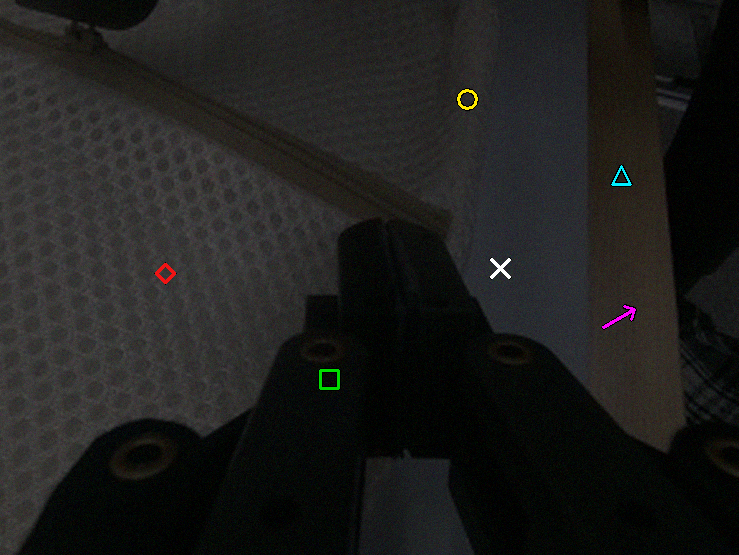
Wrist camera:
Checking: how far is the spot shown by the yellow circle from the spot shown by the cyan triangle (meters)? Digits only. 0.061
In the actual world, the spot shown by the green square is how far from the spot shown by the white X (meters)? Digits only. 0.072
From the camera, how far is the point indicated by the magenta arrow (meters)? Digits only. 0.147
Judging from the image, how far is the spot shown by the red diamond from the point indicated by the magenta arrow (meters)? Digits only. 0.118
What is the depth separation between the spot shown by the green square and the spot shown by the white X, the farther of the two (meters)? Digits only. 0.061
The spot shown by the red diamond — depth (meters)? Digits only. 0.109
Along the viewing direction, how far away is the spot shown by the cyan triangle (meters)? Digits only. 0.171
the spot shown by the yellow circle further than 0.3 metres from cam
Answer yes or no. No
